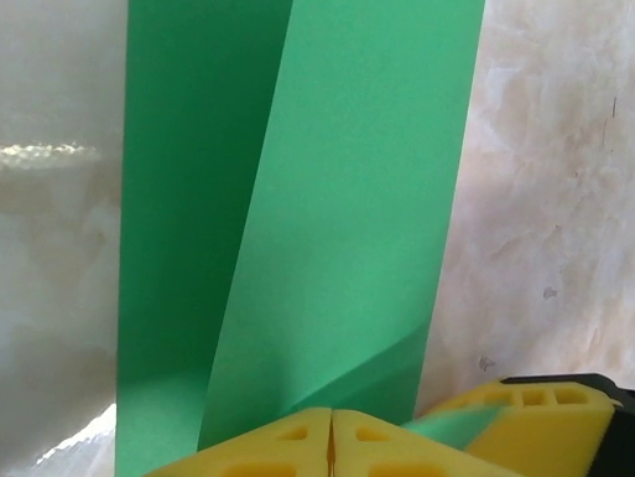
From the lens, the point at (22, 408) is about 8.9cm away.
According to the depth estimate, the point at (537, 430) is 14.7cm from the camera.
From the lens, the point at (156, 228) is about 9.7cm away.
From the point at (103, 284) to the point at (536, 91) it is 16.6cm.
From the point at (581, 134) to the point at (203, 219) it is 18.5cm.
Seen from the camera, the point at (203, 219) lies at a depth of 10.1cm.
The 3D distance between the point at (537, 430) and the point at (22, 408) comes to 13.9cm.
